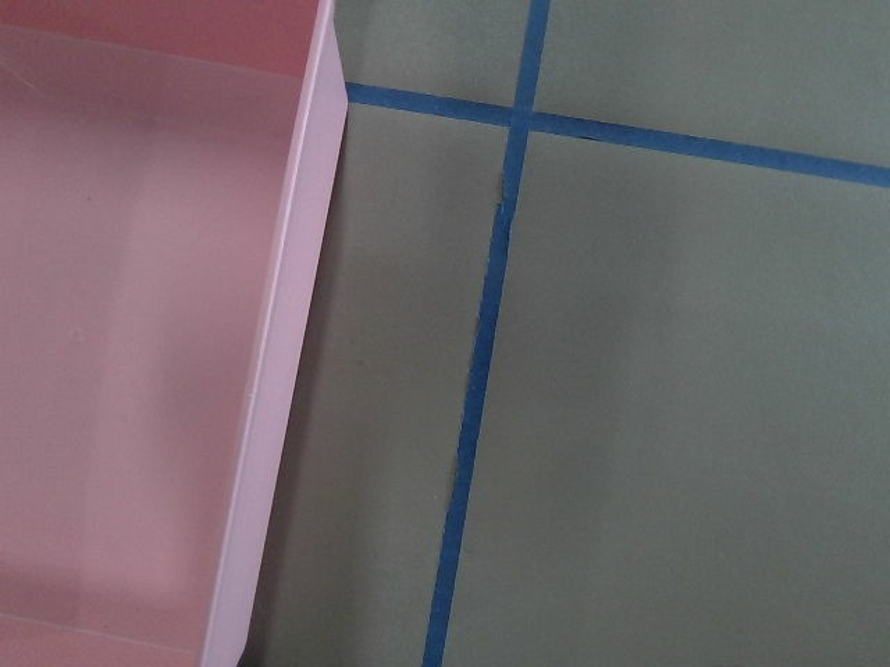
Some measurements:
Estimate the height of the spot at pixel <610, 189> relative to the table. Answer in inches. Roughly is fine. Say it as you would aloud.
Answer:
zero inches
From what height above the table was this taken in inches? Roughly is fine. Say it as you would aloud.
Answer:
thirteen inches
